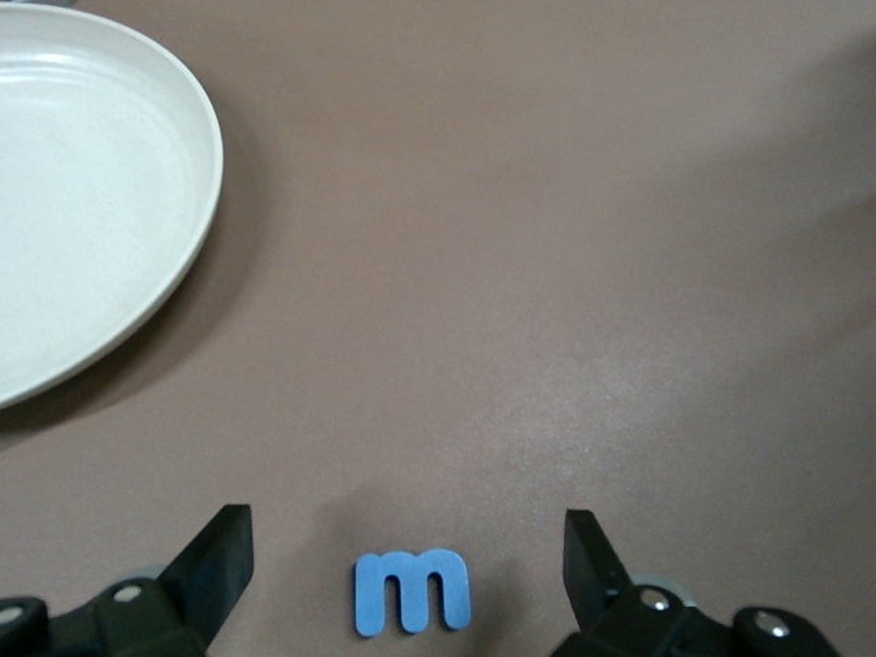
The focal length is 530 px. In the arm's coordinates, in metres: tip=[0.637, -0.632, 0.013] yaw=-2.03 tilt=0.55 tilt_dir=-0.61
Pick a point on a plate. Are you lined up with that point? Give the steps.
Plate: pixel (111, 137)
Spot straight below the gripper: (407, 540)
Gap right in the image: about -0.137 m
Gap up in the image: about 0.172 m
Image right, in the arm's axes = (cos(yaw), sin(yaw)) = (cos(-2.03), sin(-2.03)) = (-0.443, -0.896)
Image up, in the arm's axes = (-sin(yaw), cos(yaw)) = (0.896, -0.443)
Move = gap right * image right + gap up * image up = -0.137 * (-0.443, -0.896) + 0.172 * (0.896, -0.443) = (0.215, 0.047) m
New position = tip + move = (0.637, -0.632) + (0.215, 0.047) = (0.852, -0.585) m
Length of the move = sqrt(0.215^2 + 0.047^2) = 0.220 m
Lined up (within 0.02 m)? 0.220 >= 0.02, so no
